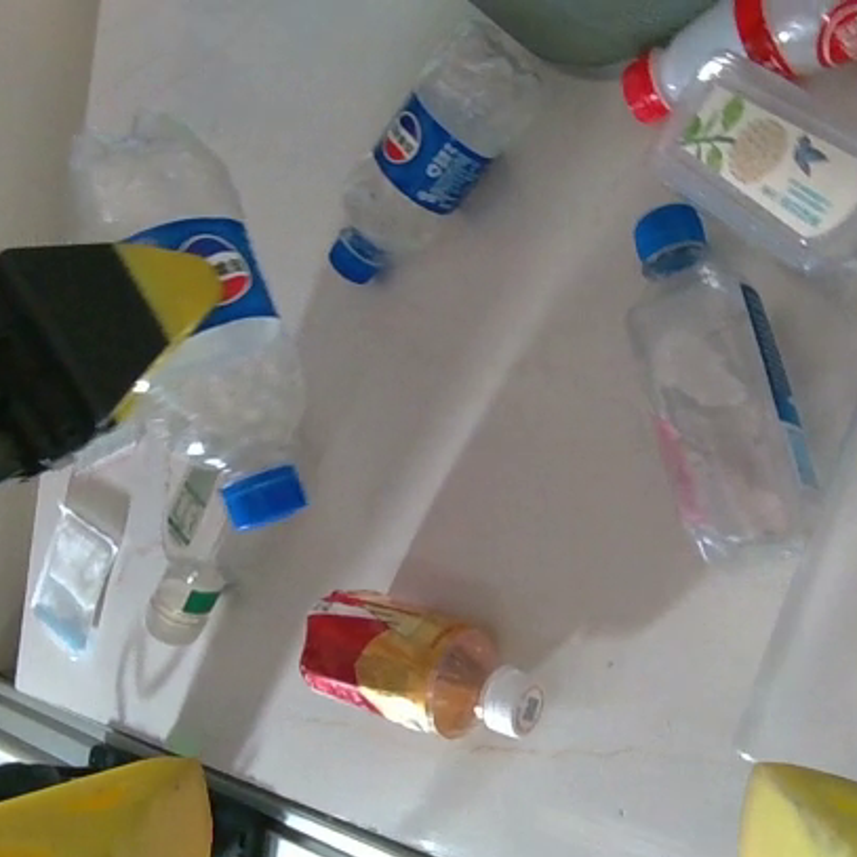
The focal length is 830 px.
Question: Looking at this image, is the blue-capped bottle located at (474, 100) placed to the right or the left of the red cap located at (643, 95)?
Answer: left

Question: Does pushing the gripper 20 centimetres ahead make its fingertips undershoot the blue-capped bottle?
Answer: yes

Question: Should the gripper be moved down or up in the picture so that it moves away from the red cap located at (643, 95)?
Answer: down

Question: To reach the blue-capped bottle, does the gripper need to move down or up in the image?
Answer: up

